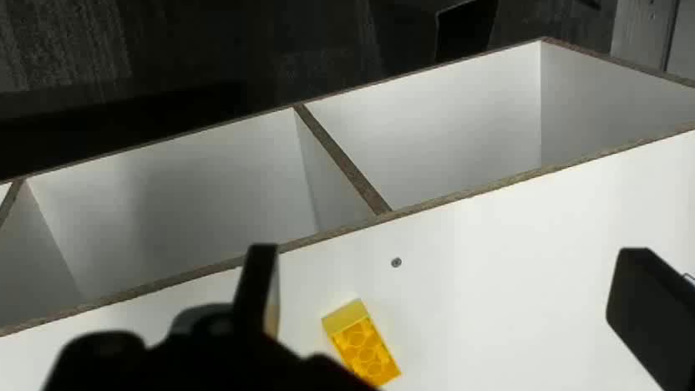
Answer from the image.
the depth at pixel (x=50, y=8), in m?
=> About 1.178 metres.
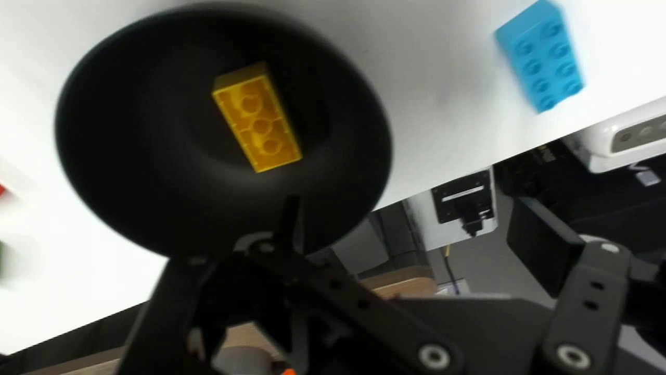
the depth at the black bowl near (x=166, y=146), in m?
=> About 0.250 metres.
